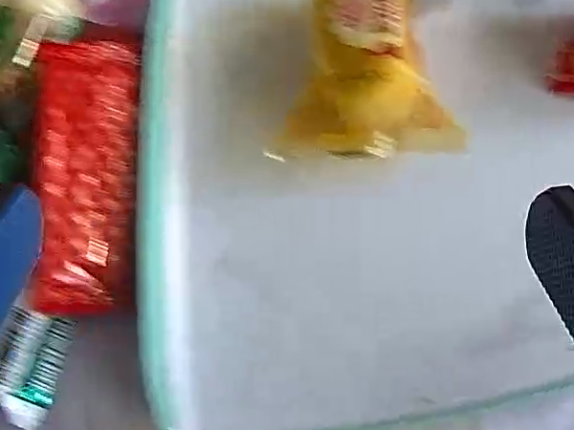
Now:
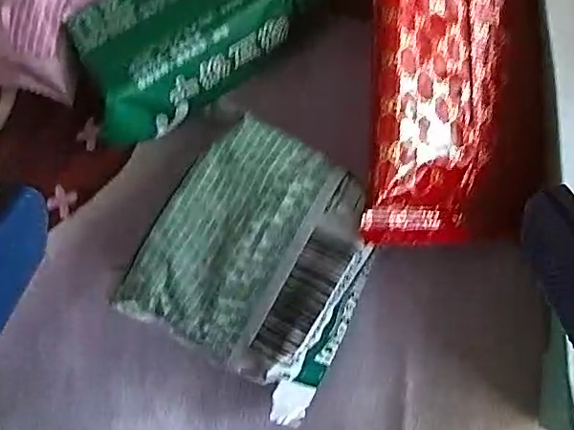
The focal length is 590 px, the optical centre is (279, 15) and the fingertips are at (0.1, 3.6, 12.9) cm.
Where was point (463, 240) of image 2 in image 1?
[113, 312]
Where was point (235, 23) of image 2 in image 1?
out of view
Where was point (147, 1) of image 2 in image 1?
out of view
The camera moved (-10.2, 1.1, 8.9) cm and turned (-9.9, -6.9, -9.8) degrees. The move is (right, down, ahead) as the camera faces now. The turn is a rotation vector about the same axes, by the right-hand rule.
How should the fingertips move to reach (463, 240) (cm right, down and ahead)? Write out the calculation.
Match in image 1: (113, 312)
Lens distortion: too large to triangulate
Estimated depth ≈ 13.4 cm
Right of the camera ≈ 4.6 cm
Down from the camera ≈ 5.6 cm
Offset = (right, down, depth) - fingertips = (4.6, 5.6, 13.4) - (0.1, 3.6, 12.9) = (4.5, 2.0, 0.5) cm
If I closed now, would that point be between the fingertips? no
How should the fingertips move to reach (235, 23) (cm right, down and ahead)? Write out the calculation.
Match in image 1: out of view, so can't triangulate
Estimated depth ≈ 16.1 cm
Right of the camera = (x - centre x) * depth / focal length = (235 - 279) * 16.1 / 590 = -1.2 cm
Down from the camera = (y - centre y) * depth / focal length = (23 - 15) * 16.1 / 590 = 0.2 cm
Offset = (right, down, depth) - fingertips = (-1.2, 0.2, 16.1) - (0.1, 3.6, 12.9) = (-1.3, -3.4, 3.2) cm
If I closed now, would that point be between the fingertips? no
